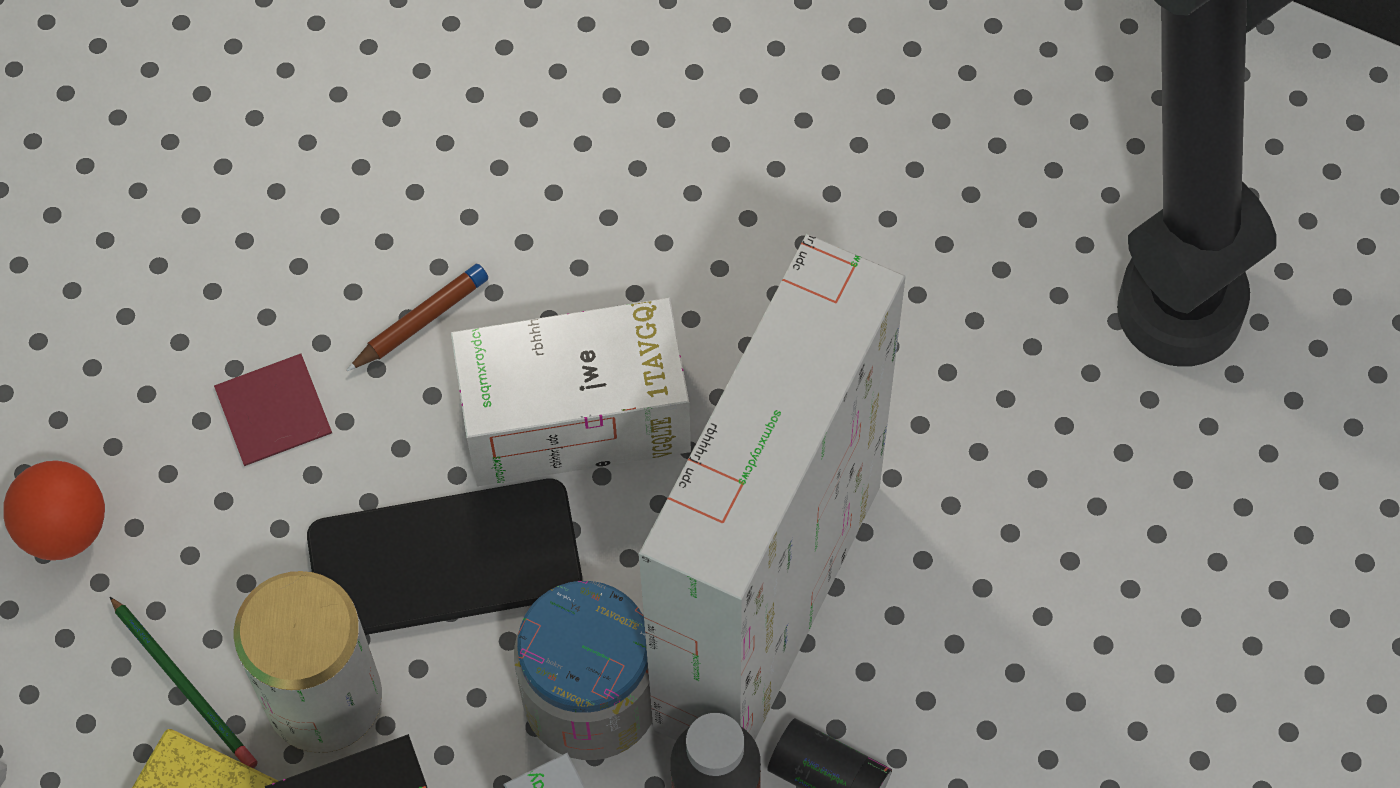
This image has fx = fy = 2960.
Question: depth from camera for the phone at x=449, y=554
Answer in a sentence.
Answer: The camera is separated from the phone at x=449, y=554 by 1.69 metres.

Question: In this picture, how far from the camera is the pencil at x=184, y=684? Answer in a sentence.
Answer: The camera sees the pencil at x=184, y=684 at a depth of 1.67 metres.

Question: Estimate how far the box at x=771, y=493 lies from the spot at x=208, y=213 in the physical scene. Answer in a sentence.
Answer: The straight-line distance between the spot at x=208, y=213 and the box at x=771, y=493 is 0.53 metres.

Question: Which lies at the greater depth: the spot at x=164, y=606 or the box at x=771, y=493? Answer in a sentence.
Answer: Between the spot at x=164, y=606 and the box at x=771, y=493, the greater distance from the camera belongs to the spot at x=164, y=606.

Question: The spot at x=924, y=739 further away than the spot at x=839, y=395? Write 1 for yes and 0 for no.
Answer: 1

